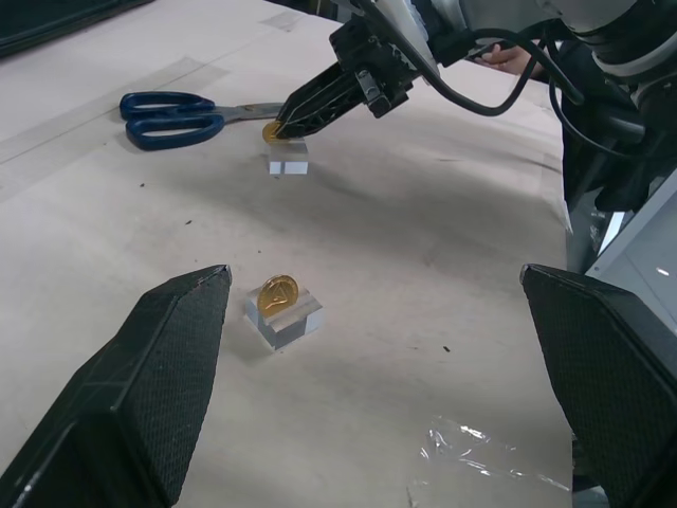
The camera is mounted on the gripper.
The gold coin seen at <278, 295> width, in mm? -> 22 mm
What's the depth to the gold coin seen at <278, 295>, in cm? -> 21 cm
